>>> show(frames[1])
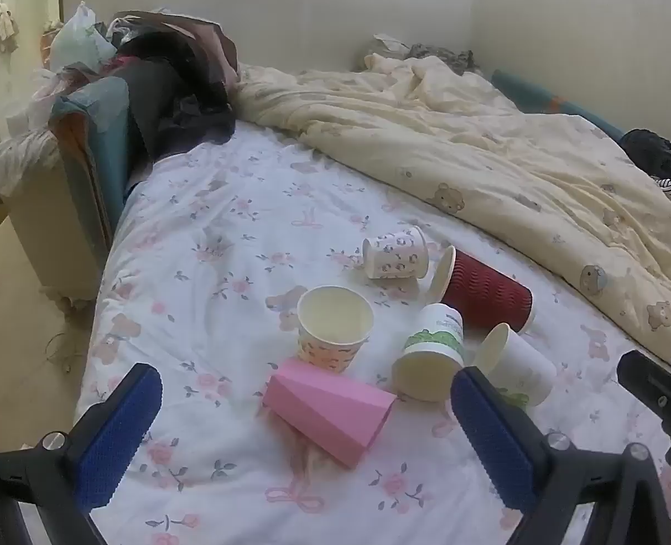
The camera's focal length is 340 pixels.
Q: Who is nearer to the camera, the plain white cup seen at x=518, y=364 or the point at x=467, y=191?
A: the plain white cup seen at x=518, y=364
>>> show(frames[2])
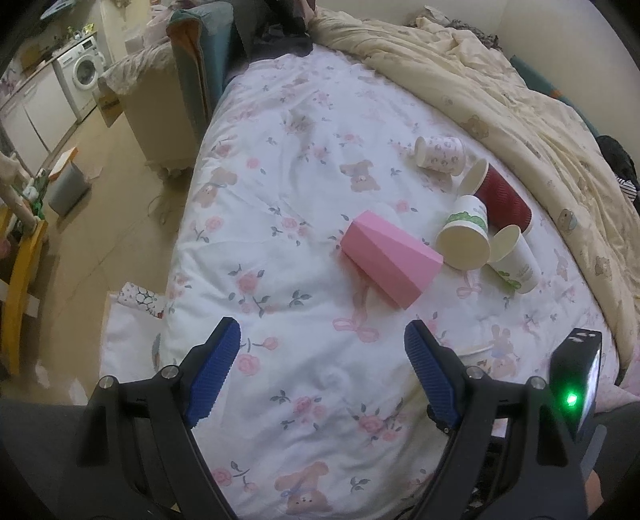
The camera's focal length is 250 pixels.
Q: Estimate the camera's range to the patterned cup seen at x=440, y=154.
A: 323 mm
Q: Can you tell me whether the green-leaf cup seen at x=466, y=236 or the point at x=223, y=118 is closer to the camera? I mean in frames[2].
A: the green-leaf cup seen at x=466, y=236
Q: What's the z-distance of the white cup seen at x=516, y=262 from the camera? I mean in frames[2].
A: 239 mm
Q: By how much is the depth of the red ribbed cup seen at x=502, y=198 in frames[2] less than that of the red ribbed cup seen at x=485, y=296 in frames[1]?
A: 75 mm
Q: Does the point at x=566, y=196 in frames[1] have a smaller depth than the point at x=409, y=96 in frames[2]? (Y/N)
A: N
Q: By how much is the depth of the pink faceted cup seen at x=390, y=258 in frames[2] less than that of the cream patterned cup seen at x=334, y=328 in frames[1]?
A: 70 mm
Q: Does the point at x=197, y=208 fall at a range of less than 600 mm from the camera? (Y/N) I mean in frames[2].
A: Y
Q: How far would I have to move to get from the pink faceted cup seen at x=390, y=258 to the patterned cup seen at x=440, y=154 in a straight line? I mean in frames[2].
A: 225 mm
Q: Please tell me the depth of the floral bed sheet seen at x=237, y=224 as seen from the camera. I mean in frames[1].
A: 473 mm
